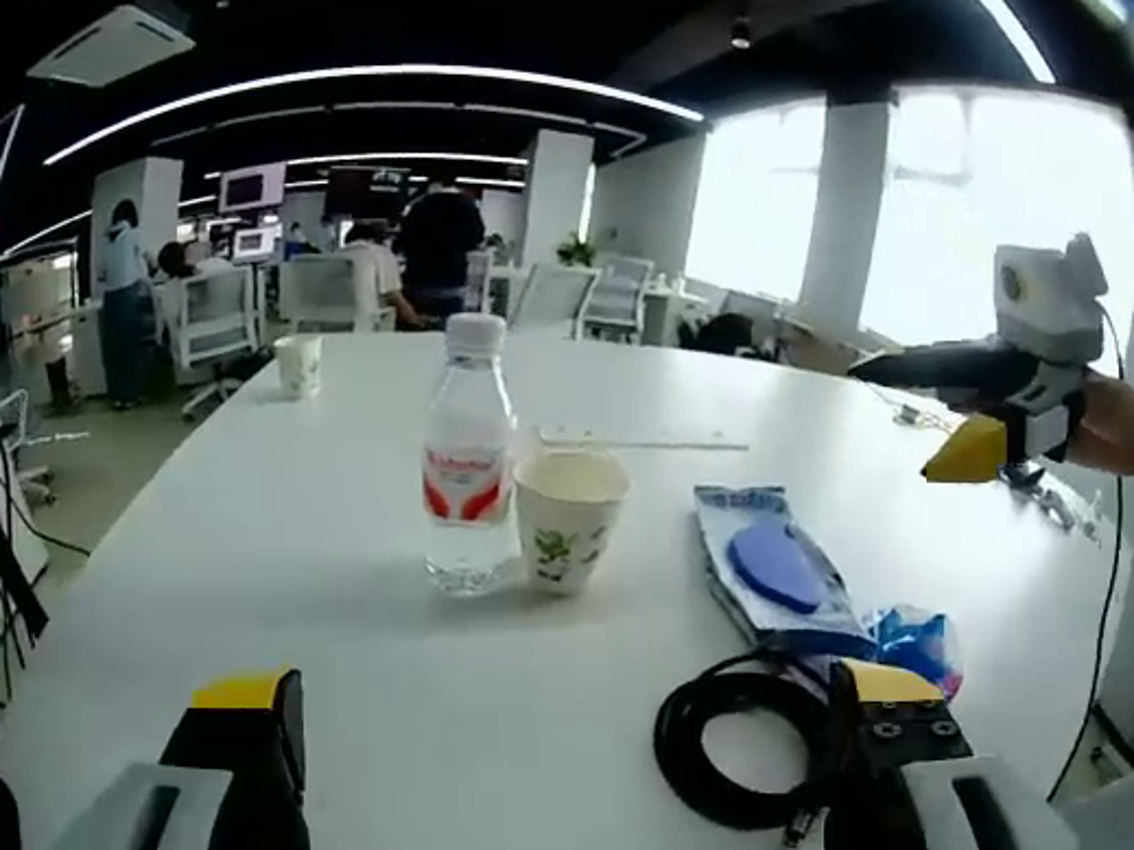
Suppose a cable pulls the white paper cup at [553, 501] and the white strip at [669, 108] toward the lens at the same speed. Does the white strip arrive first?
A) no B) yes
A
Compared with the white strip, does the white paper cup need the focus ring turned more toward minimum focus?
A) yes B) no
A
